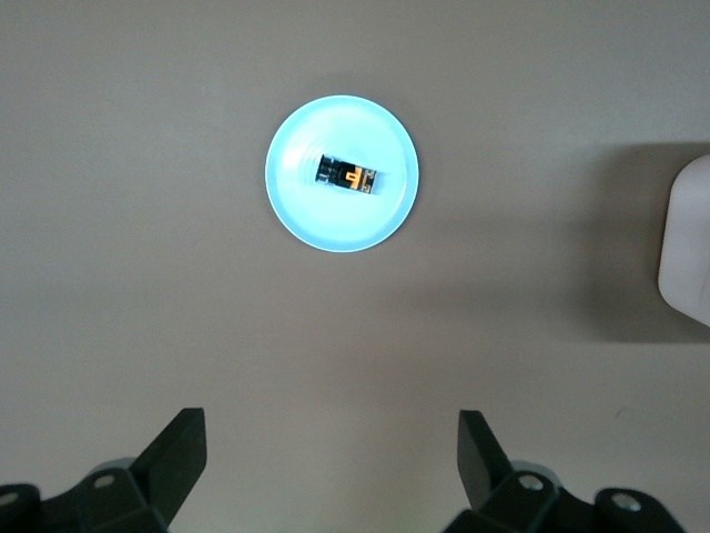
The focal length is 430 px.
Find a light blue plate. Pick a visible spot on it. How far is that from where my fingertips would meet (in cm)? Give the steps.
Where the fingertips would meet: pixel (331, 434), depth ≈ 16.4 cm
Light blue plate: pixel (331, 217), depth ≈ 54.4 cm
Ahead = object depth - fingertip depth = 54.4 - 16.4 = 38.0 cm
Right of the fingertips ≈ -2.4 cm
Down from the fingertips ≈ -13.1 cm
Straight-line distance = sqrt(ahead^2 + right^2 + down^2) = sqrt(38.0^2 + (-2.4)^2 + (-13.1)^2) = 40.3 cm
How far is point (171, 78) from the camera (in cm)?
51.6
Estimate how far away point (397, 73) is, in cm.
51.0
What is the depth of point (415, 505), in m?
0.633
